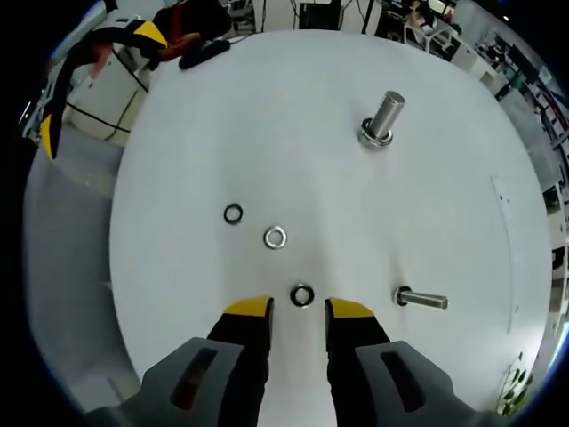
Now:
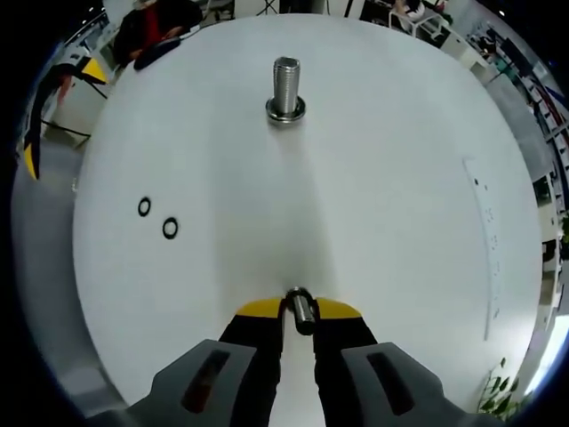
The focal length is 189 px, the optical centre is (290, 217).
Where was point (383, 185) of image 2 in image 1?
[445, 202]
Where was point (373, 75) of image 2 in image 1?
[423, 102]
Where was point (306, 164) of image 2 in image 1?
[395, 183]
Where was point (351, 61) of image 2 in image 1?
[404, 88]
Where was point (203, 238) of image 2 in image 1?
[313, 249]
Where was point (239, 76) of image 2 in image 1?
[316, 90]
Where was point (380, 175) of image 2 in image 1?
[443, 194]
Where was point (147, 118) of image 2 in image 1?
[215, 118]
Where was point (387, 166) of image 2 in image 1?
[446, 187]
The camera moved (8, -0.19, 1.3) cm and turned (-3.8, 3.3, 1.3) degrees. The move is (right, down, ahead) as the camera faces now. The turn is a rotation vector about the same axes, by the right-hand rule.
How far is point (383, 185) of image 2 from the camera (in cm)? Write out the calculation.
Match in image 1: (445, 202)
Lens distortion: too large to triangulate
Estimated depth ≈ 15.5 cm
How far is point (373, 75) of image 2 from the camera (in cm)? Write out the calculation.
Match in image 1: (423, 102)
Lens distortion: too large to triangulate
Estimated depth ≈ 19.1 cm
